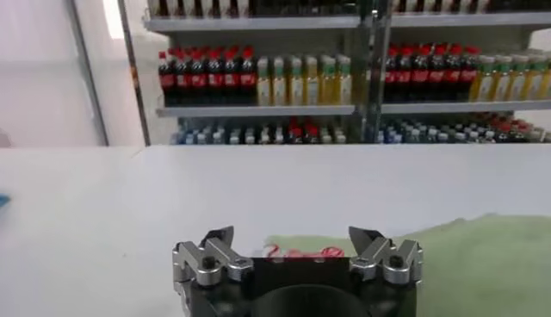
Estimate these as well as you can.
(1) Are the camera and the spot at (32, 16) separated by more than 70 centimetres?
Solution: yes
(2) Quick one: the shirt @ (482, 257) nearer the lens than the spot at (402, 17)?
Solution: yes
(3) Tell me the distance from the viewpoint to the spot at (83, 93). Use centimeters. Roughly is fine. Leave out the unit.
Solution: 181
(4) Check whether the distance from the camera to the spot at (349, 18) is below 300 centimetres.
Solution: yes
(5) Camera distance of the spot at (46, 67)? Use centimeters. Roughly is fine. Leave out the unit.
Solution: 175
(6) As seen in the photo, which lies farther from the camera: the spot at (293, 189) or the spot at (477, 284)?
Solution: spot at (293, 189)
